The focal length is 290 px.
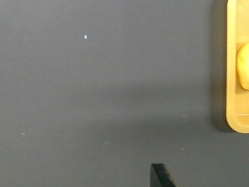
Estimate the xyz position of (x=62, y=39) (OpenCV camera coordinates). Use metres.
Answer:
(-0.110, -0.096, 0.494)

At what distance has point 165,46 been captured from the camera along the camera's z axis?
1.701 ft

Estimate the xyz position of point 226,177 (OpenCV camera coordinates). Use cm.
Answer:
(19.5, 16.1, 59.0)

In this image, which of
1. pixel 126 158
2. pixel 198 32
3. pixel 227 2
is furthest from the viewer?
pixel 126 158

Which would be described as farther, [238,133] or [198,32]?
[238,133]

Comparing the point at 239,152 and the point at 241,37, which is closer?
the point at 241,37

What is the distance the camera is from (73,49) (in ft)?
1.642

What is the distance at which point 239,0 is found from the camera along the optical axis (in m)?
0.512

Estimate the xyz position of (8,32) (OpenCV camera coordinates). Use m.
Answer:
(-0.206, -0.109, 0.479)

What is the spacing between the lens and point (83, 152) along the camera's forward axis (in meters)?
0.546

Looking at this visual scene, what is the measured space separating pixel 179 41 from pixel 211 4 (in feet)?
0.274

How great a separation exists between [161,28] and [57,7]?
187 millimetres

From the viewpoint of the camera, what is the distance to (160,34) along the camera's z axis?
51.3cm

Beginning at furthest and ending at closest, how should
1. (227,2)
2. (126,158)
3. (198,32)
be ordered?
(126,158)
(198,32)
(227,2)

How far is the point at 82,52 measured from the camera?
50.3 centimetres

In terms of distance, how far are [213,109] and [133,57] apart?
0.179 metres

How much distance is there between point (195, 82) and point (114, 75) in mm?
148

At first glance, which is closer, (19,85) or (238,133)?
(19,85)

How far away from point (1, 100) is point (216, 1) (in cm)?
42.5

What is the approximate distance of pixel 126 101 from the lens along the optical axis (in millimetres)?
533

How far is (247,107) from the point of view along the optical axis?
0.558 metres

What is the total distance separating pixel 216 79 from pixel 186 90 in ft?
0.189

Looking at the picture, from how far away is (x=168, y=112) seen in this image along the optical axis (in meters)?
0.547
